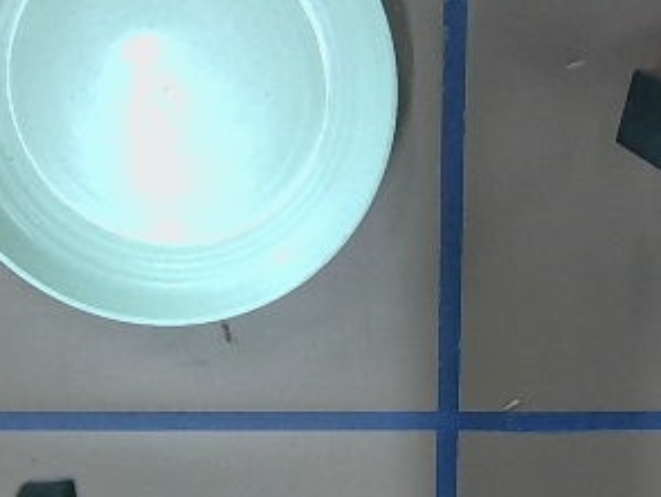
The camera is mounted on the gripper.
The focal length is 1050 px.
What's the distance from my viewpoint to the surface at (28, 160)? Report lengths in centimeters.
45.1 centimeters
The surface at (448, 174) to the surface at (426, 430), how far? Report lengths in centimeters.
12.2 centimeters
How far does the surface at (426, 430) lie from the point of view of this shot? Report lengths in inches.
19.3 inches
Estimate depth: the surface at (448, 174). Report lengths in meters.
0.456 meters
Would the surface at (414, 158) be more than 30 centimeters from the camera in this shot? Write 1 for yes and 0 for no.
1
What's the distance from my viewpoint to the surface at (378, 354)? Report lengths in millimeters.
481 millimeters
